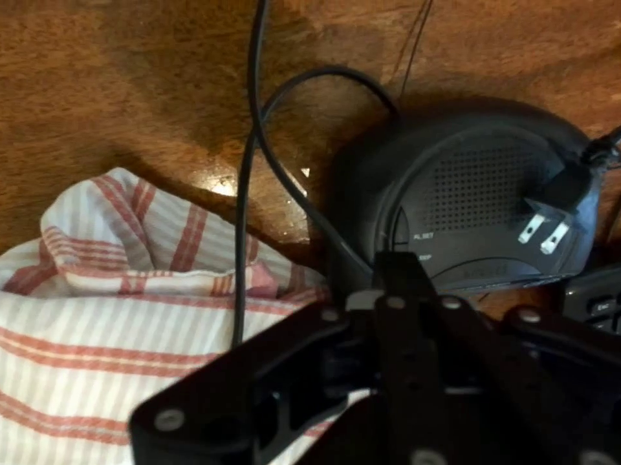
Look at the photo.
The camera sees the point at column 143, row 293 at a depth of 0.186 m.
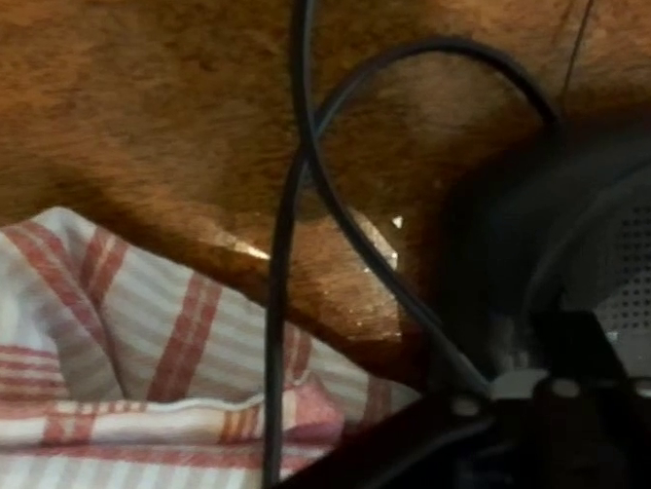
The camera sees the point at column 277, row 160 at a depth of 0.206 m.
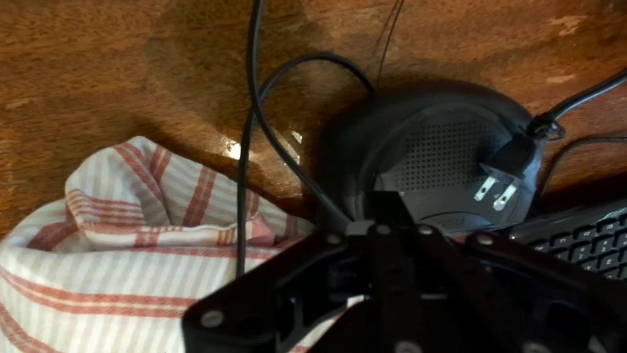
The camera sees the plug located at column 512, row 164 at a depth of 0.177 m.
